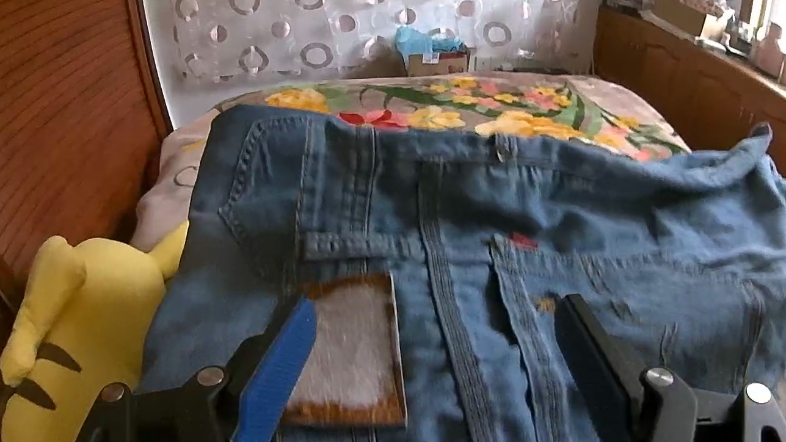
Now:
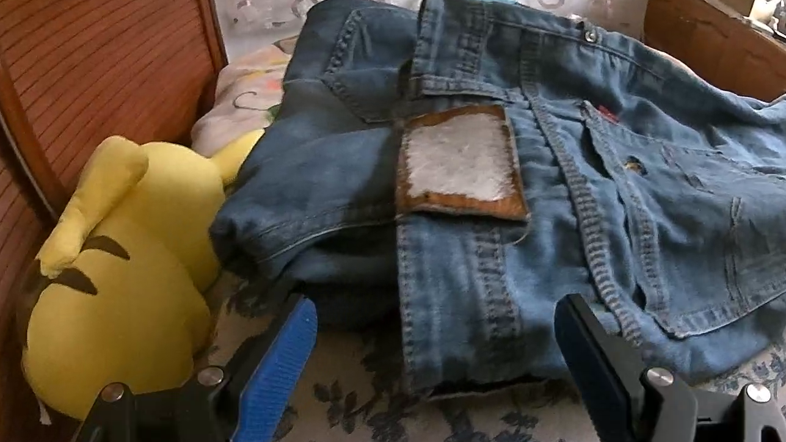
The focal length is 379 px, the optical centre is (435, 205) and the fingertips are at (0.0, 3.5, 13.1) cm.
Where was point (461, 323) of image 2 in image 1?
out of view
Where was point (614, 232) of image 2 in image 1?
[509, 415]
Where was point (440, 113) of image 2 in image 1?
[324, 284]
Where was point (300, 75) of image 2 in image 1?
[204, 204]
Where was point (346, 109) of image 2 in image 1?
[243, 258]
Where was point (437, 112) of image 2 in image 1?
[321, 281]
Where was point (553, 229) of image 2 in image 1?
[436, 425]
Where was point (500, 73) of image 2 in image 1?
[396, 213]
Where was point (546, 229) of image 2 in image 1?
[428, 427]
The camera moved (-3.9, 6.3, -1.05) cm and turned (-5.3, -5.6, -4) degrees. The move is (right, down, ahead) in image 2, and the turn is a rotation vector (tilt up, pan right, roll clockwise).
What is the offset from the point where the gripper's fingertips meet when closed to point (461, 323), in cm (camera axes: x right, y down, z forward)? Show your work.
In image 1: out of view, so can't triangulate
Depth by eye ≈ 11.9 cm
Right of the camera ≈ 0.9 cm
Down from the camera ≈ 3.9 cm
From the fingertips = (right, down, depth) − fingertips = (0.9, 3.9, 11.9) − (0.0, 3.5, 13.1) = (0.9, 0.4, -1.2) cm
Would closing now pinch that exact spot? yes
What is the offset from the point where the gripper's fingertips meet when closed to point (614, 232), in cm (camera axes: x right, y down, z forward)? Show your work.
In image 1: (509, 415)
Lens distortion: too large to triangulate
Depth by eye ≈ 14.1 cm
Right of the camera ≈ 7.3 cm
Down from the camera ≈ 1.1 cm
From the fingertips = (right, down, depth) − fingertips = (7.3, 1.1, 14.1) − (0.0, 3.5, 13.1) = (7.3, -2.4, 1.0) cm
Would closing now pinch that exact spot? no
